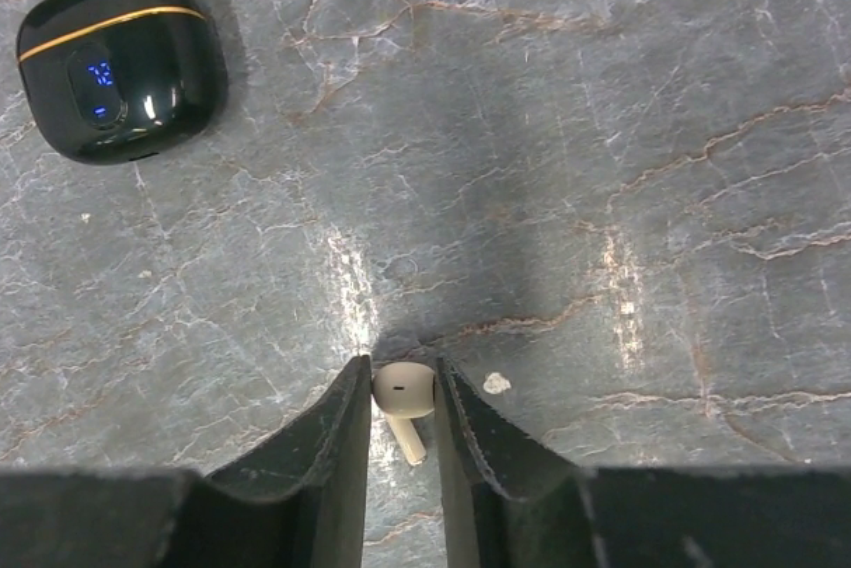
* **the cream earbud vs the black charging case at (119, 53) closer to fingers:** The cream earbud
